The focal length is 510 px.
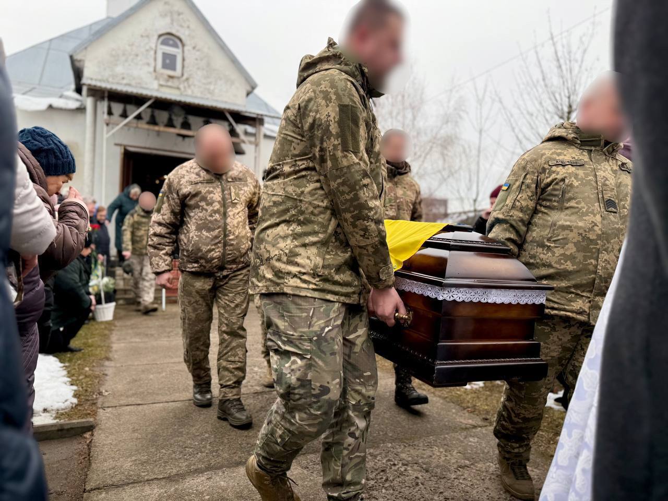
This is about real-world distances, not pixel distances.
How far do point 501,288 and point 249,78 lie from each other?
13.1 metres

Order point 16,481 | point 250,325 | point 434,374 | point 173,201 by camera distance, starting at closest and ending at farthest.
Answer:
point 16,481, point 434,374, point 173,201, point 250,325

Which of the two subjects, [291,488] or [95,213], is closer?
[291,488]

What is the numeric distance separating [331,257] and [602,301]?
147 centimetres

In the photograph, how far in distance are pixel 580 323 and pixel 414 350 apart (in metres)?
1.02

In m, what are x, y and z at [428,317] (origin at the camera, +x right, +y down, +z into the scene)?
(0.40, 0.28, 2.16)

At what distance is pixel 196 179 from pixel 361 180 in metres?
2.19

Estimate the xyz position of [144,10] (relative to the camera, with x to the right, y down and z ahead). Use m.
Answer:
(-4.83, -6.14, 13.09)

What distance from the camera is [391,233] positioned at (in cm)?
264

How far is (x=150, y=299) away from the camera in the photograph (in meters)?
8.60

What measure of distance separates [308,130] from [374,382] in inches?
44.5

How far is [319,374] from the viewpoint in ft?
6.67

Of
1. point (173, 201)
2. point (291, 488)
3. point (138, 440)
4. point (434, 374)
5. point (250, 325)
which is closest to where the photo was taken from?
point (434, 374)

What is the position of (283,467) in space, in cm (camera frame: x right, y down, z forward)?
(-22, 92, 217)

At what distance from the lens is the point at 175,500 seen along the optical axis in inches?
100

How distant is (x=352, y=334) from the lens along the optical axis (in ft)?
7.38

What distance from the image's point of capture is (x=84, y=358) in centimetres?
527

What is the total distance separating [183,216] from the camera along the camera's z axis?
3930 millimetres

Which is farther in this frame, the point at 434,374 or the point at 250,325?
the point at 250,325

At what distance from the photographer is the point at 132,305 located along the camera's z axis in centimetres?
960

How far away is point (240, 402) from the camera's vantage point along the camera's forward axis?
3.69 m

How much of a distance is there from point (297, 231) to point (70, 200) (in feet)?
3.84

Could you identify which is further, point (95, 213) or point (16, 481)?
point (95, 213)
